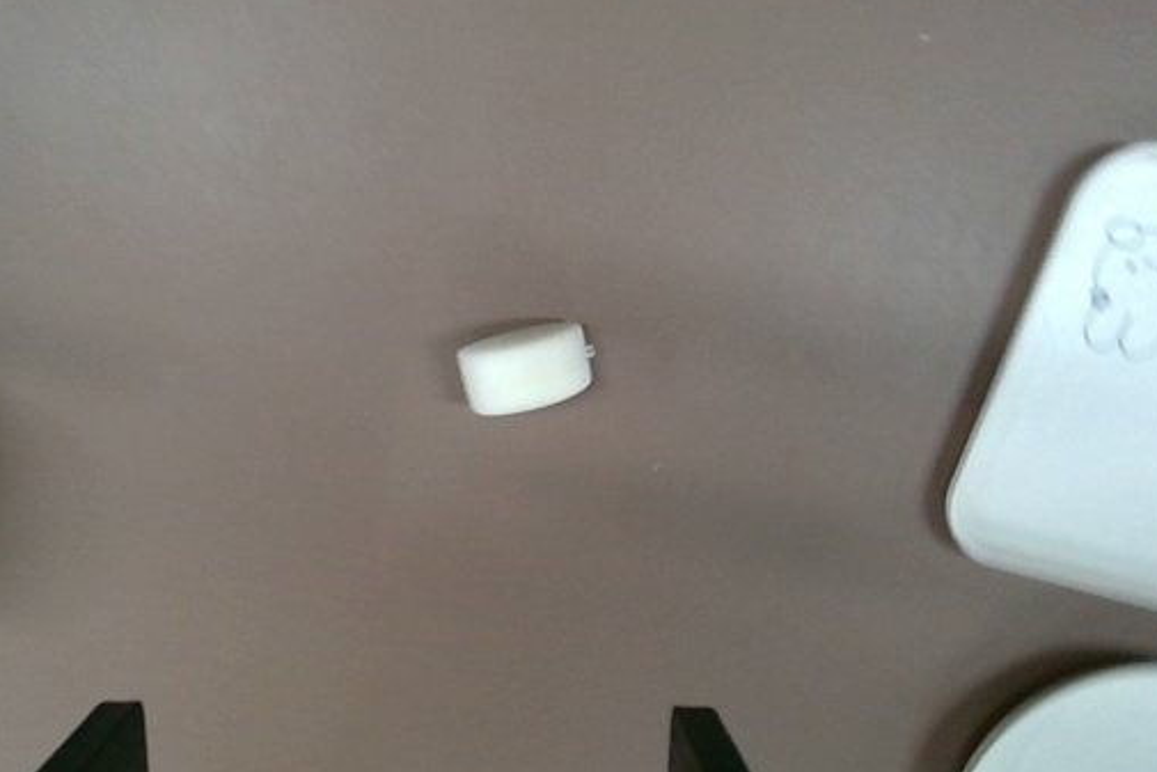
How long is the bun at x=523, y=369, as best you can tell (millimeters)? Answer in JSON.

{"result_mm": 69}

From this photo, how wide is the bun at x=523, y=369 (millimeters)? Answer in JSON.

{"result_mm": 43}

